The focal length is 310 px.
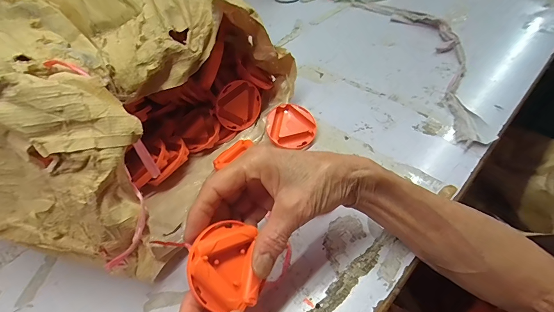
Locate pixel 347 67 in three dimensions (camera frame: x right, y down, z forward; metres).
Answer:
(0.117, -0.145, 0.517)

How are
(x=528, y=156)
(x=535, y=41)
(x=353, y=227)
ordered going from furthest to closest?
(x=528, y=156) > (x=535, y=41) > (x=353, y=227)

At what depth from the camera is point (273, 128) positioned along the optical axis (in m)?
0.393

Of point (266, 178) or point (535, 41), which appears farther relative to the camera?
point (535, 41)

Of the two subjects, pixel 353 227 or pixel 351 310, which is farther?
pixel 353 227

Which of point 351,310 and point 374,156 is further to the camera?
point 374,156

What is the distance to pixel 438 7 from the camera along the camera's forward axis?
84.0cm

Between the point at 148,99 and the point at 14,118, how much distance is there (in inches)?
8.51

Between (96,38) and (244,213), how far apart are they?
0.222 metres

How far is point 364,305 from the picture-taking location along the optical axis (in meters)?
0.266

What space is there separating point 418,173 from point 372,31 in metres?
0.351

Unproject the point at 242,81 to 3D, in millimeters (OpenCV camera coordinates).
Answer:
(-43, -94, 395)

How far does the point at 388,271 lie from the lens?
28.3 cm

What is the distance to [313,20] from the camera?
0.645 m

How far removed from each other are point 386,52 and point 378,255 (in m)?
0.386

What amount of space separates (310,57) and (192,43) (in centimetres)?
28.2

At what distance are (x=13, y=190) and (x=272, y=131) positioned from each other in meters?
0.255

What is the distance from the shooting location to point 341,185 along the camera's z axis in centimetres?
23.4

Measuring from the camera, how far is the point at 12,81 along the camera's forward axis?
176mm

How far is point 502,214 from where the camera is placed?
0.950 m

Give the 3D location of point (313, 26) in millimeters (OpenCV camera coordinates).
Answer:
(73, -260, 628)

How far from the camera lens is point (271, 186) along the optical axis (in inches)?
9.22

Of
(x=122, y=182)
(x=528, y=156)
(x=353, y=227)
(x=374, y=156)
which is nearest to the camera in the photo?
(x=122, y=182)
